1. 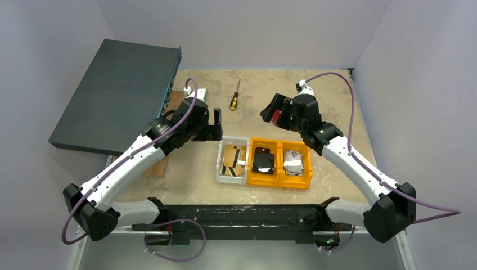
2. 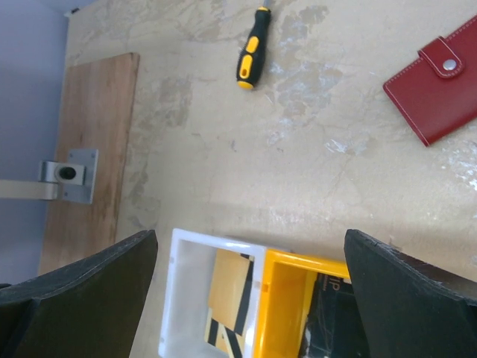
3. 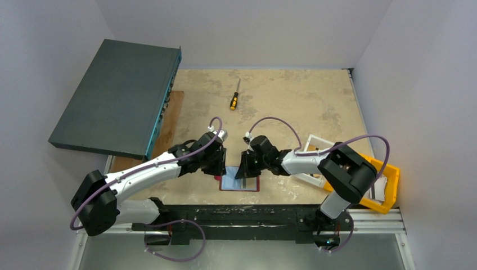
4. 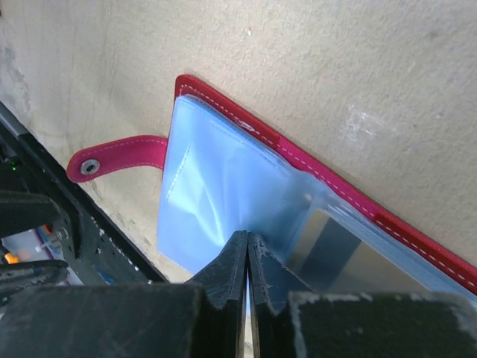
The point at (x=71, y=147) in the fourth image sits 0.278 m from the camera.
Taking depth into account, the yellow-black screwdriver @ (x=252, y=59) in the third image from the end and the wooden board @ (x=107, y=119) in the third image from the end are 0.318 m apart.
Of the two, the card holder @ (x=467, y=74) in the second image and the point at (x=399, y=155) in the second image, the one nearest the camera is the card holder @ (x=467, y=74) in the second image.
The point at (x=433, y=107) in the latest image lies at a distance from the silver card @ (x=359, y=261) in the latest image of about 0.055 m.
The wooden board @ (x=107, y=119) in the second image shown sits 0.586 m from the camera.
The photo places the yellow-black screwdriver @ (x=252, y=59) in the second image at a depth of 0.395 m.
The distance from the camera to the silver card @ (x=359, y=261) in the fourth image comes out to 0.110 m.
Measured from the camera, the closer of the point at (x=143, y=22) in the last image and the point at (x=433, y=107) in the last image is the point at (x=433, y=107) in the last image.
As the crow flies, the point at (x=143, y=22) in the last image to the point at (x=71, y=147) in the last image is 0.162 m.
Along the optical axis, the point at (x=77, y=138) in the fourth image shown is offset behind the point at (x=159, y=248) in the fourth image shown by 0.073 m.
